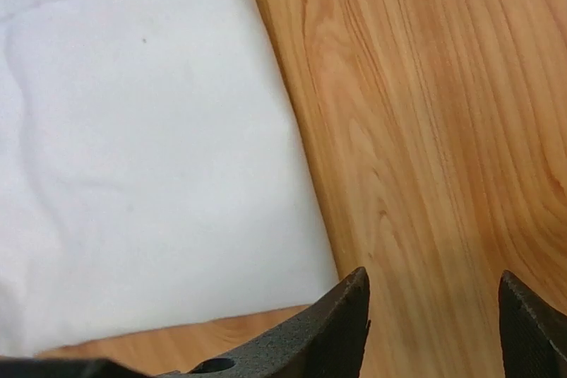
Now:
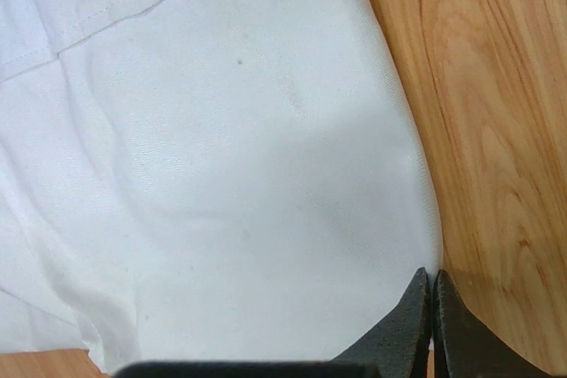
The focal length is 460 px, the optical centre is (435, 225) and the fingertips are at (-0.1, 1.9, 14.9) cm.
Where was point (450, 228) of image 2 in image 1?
[326, 204]
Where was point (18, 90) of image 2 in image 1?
out of view
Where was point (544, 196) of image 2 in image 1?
[396, 173]
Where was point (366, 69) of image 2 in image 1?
[248, 55]
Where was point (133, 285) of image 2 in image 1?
[25, 261]
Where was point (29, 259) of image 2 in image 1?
out of view
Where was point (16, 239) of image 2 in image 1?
out of view
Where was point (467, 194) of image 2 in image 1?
[339, 174]
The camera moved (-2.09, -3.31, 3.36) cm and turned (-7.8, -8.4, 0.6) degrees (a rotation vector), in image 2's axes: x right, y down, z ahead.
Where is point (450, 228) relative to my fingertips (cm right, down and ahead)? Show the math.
Match in image 1: (326, 204)
Lens distortion: small
Without the rotation = (326, 204) rotated by (7.8, 8.4, -0.6) degrees = (394, 142)
Parallax in y = 142 − 228 = -86 px
Pixels from centre = 142 − 225 = -83 px
Depth = (focal length × move down − pixels from centre × move ahead) ÷ parallax = (460 × (-3.31) − (-83) × 3.36) ÷ (-86) = (-1522.6 − (-278.88)) ÷ (-86) = -1243.72 ÷ (-86) = 14.5 cm
Right of the camera = (x − centre x) × depth ÷ focal length = (450 − 435) × 14.5 ÷ 460 = 0.5 cm
Down from the camera = (y − centre y) × depth ÷ focal length = (228 − 225) × 14.5 ÷ 460 = 0.1 cm
From the fingertips = (right, down, depth) − fingertips = (0.5, 0.1, 14.5) − (-0.1, 1.9, 14.9) = (0.6, -1.8, -0.4) cm
Between the fingers? maybe
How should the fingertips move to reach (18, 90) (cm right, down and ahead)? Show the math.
Match in image 1: out of view, so can't triangulate
Depth by eye ≈ 20.3 cm
Right of the camera ≈ -18.7 cm
Down from the camera ≈ -6.1 cm
From the fingertips = (right, down, depth) − fingertips = (-18.7, -6.1, 20.3) − (-0.1, 1.9, 14.9) = (-18.6, -8.0, 5.4) cm
Between the fingers? no
